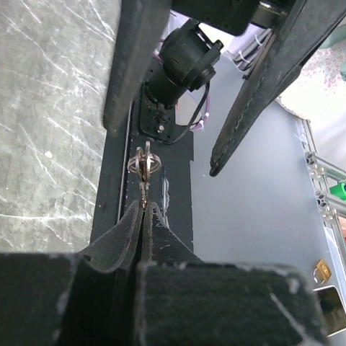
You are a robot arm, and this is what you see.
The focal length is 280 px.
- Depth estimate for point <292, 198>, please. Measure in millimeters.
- 642 mm
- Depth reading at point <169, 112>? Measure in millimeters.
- 516 mm
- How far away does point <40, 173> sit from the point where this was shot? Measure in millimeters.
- 344 mm
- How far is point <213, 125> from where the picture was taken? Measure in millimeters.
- 588 mm
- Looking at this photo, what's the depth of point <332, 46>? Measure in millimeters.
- 702 mm
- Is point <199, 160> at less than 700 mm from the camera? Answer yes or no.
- yes
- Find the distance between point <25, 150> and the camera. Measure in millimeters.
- 346 mm
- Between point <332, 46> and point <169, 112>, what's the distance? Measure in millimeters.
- 478 mm
